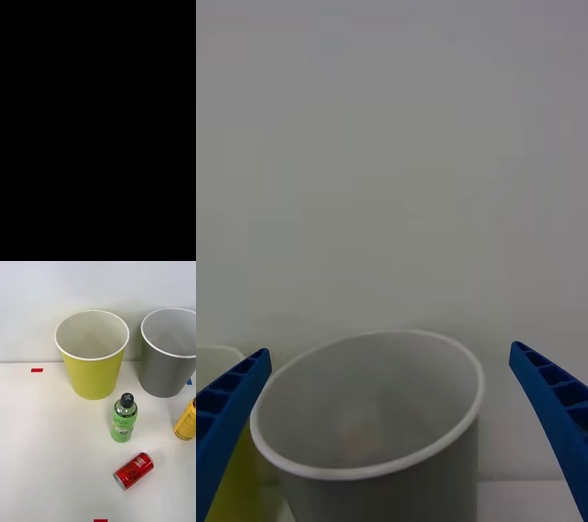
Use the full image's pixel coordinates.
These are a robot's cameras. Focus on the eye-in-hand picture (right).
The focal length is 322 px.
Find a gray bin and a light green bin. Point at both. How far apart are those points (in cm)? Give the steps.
Gray bin: pixel (318, 384), depth ≈ 35.1 cm
Light green bin: pixel (232, 482), depth ≈ 32.1 cm
Offset in the image plane ≈ 11.9 cm
Depth offset = 35.1 − 32.1 = 3.0 cm
Distance = √(offset in the image plane² + depth offset²) = √(11.9² + 3.0²) = 12.3 cm
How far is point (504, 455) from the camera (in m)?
0.421
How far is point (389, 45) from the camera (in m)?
0.312
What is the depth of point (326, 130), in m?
0.336
